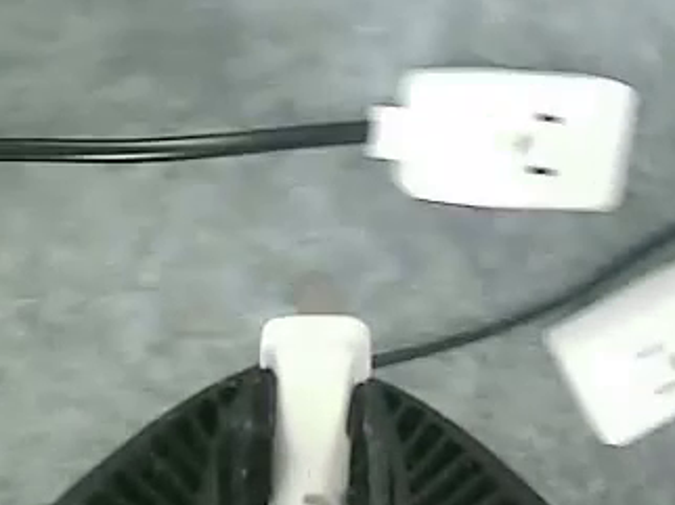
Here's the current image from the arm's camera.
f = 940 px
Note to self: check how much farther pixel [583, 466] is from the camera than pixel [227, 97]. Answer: ~0.034 meters
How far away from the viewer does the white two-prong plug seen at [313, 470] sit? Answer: ~0.118 meters
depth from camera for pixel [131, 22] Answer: ~0.221 meters
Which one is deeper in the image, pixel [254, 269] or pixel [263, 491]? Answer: pixel [254, 269]
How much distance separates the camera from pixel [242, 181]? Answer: ~0.233 meters
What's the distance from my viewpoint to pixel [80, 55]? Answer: ~0.223 meters
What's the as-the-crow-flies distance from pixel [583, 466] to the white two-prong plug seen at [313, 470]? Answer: ~0.163 meters
